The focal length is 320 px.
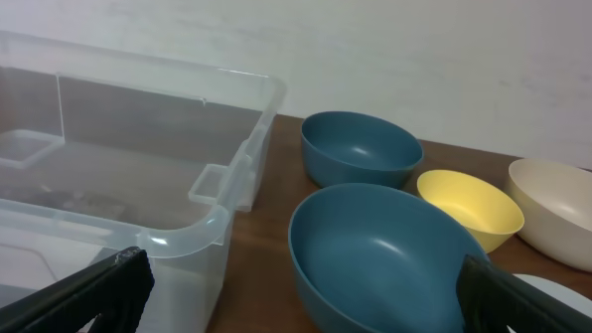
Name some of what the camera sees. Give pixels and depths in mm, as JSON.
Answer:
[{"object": "blue bowl", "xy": [387, 256], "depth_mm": 336}]

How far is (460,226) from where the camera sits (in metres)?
0.294

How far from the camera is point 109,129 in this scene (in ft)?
1.328

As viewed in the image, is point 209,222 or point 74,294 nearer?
point 74,294

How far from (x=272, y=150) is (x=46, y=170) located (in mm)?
287

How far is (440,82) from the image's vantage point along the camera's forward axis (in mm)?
543

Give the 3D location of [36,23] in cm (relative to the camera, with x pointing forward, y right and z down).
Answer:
(57.5, -46.7, -25.8)

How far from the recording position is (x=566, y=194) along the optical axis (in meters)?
0.460

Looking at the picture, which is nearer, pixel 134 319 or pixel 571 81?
pixel 134 319

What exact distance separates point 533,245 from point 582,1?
375mm

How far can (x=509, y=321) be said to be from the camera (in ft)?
0.232

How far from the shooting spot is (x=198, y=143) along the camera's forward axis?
0.418 meters

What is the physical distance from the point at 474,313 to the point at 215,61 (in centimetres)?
56.3

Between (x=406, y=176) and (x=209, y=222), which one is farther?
(x=406, y=176)

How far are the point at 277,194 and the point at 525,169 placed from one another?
359 mm

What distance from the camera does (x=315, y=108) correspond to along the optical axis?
1.949 feet

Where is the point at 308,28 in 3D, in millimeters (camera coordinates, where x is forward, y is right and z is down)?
(521, 21, -226)

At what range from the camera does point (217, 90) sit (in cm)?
38.5
